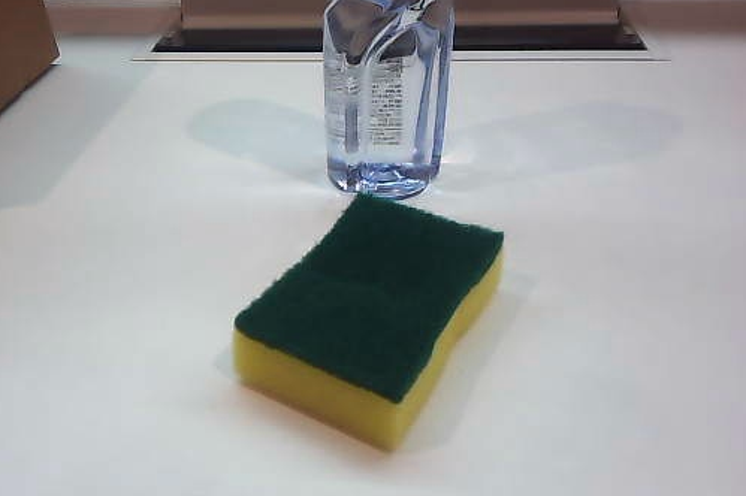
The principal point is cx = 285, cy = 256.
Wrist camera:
(1) Where is the sponge located with respect to the camera? Answer as x, y, z in inches, with axes x right, y down, z forward.
Solution: [1.0, 1.1, 9.6]
